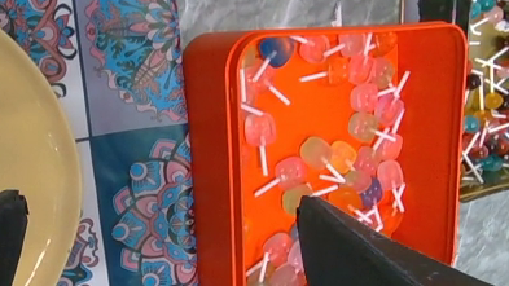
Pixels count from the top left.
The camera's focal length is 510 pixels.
1. How far ahead of your fingertips is the orange tin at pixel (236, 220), counting only the way the gripper faces?
a) 2.9 cm b) 29.2 cm c) 13.5 cm d) 6.2 cm
d
2. Give the horizontal offset in the image from the fingertips to the orange tin.
a) left: 3.5 cm b) right: 3.5 cm
b
